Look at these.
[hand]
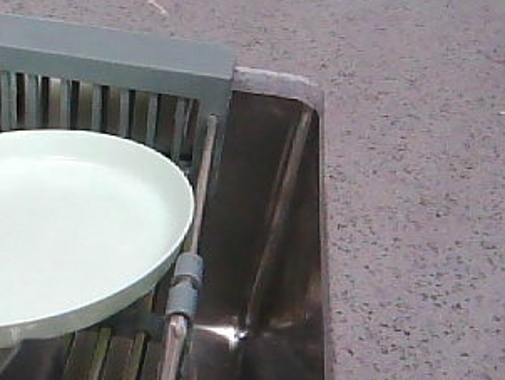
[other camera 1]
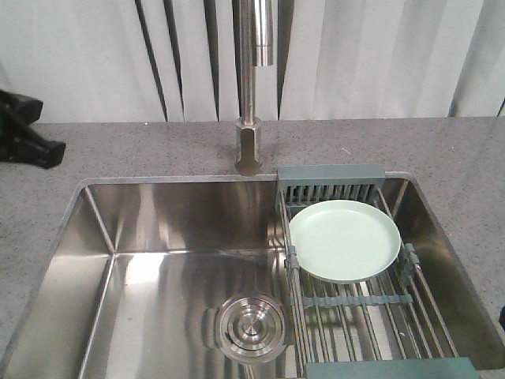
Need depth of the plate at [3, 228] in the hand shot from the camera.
The camera is 16.6 in from the plate at [3, 228] in the hand shot.
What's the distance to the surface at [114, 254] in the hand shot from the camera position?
About 15.7 in.
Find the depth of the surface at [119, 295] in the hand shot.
The surface at [119, 295] in the hand shot sits about 13.6 in away.
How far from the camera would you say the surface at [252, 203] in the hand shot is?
The surface at [252, 203] in the hand shot sits about 20.5 in away.
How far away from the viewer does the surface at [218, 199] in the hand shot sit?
The camera is 20.5 in from the surface at [218, 199] in the hand shot.
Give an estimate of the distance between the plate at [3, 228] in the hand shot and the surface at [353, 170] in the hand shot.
~7.1 in
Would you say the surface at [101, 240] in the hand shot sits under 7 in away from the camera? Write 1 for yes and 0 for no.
0
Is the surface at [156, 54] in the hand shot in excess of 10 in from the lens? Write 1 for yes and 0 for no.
1
